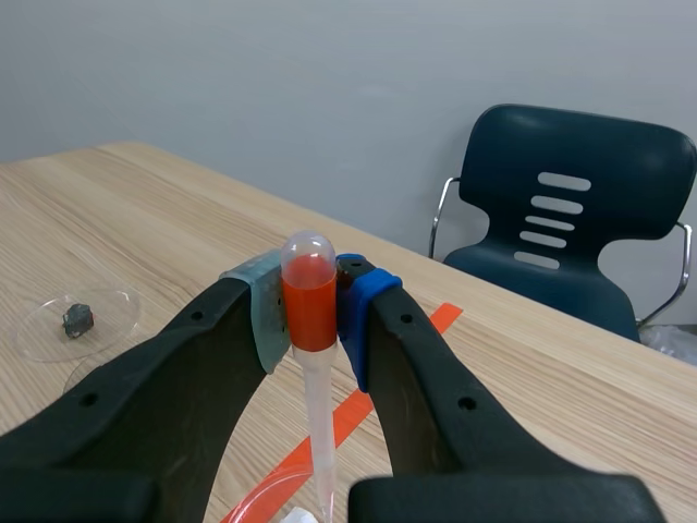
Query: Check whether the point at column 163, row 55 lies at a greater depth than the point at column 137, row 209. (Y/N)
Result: Y
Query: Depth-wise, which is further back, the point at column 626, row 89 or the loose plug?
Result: not in the image
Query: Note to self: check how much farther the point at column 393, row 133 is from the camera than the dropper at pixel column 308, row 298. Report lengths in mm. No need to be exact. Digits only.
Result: 951
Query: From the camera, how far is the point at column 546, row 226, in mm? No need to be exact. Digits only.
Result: 1013
